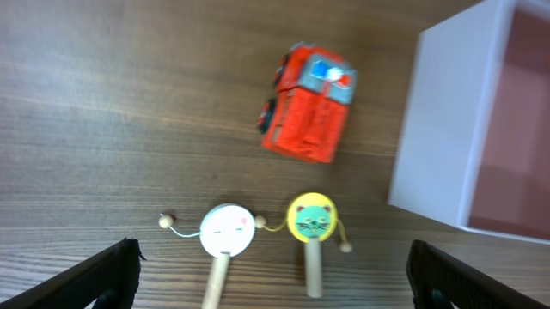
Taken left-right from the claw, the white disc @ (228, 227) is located four centimetres to the left.
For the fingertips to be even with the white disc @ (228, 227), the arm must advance twelve centimetres.
